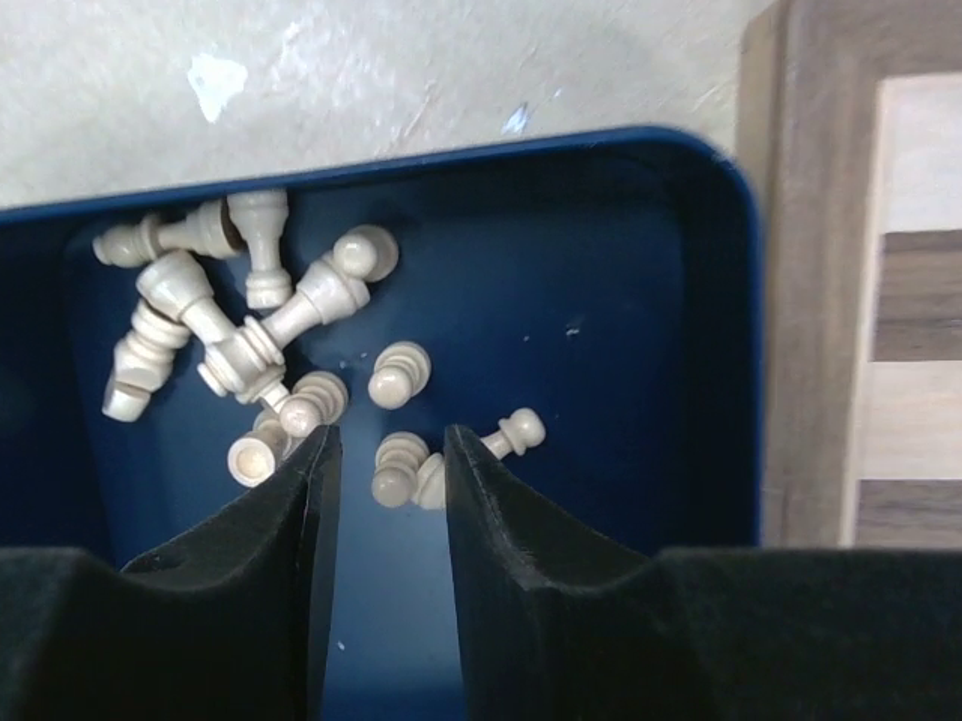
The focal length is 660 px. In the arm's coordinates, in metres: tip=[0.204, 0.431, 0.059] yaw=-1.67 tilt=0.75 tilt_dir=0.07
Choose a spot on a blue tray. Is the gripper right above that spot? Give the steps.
Blue tray: pixel (574, 292)
Spot straight below the gripper: (412, 404)
Offset right in the picture ≈ 0.044 m
Offset up in the picture ≈ 0.032 m
Picture right, in the arm's axes = (cos(yaw), sin(yaw)) = (cos(-1.67), sin(-1.67)) = (-0.099, -0.995)
Picture up, in the arm's axes = (-sin(yaw), cos(yaw)) = (0.995, -0.099)
Move = offset right · picture right + offset up · picture up = 0.044 · (-0.099, -0.995) + 0.032 · (0.995, -0.099) = (0.027, -0.047) m
Target = tip + move = (0.204, 0.431) + (0.027, -0.047) = (0.231, 0.384) m
Length of the move = √(0.027² + (-0.047)²) = 0.054 m
Lined up (within 0.02 m)? 0.054 ≥ 0.02, so no
